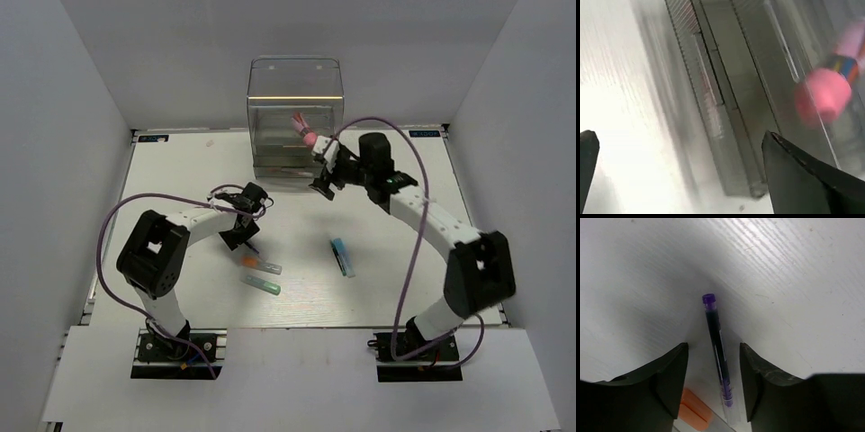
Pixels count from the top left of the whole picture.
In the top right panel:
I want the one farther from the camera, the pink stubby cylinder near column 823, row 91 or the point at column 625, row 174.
I think the point at column 625, row 174.
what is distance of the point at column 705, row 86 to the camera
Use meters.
0.298 meters from the camera.
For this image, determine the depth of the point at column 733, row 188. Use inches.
About 11.9 inches.
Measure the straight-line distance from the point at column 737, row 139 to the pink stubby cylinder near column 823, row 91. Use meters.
Around 0.083 meters, point to point.
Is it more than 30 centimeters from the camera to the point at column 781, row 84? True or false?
False.
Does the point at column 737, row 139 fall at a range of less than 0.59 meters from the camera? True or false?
True.
